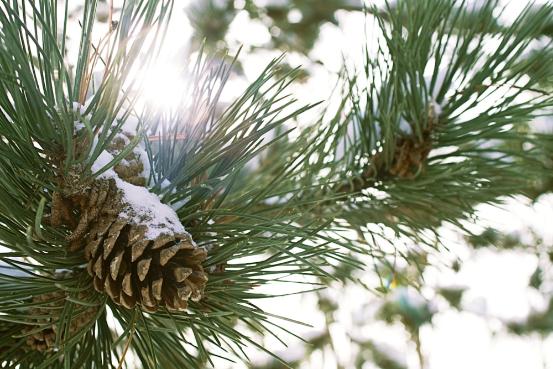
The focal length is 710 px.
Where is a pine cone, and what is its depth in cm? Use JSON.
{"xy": [131, 237], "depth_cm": 30.8}
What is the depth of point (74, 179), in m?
0.315
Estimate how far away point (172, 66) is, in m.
0.354
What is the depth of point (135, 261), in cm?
31.4
